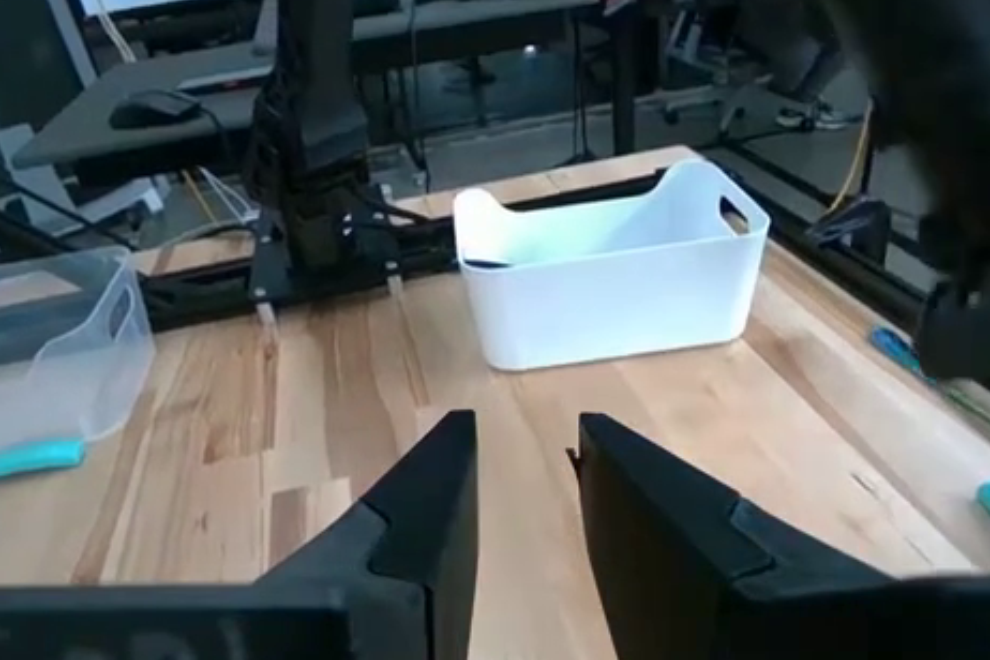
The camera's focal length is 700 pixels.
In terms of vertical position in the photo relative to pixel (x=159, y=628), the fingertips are further up.
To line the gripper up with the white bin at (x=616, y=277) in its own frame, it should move 7.7 cm right and 7.1 cm down.
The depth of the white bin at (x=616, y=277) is 42.2 cm.
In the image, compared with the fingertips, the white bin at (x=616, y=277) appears higher.
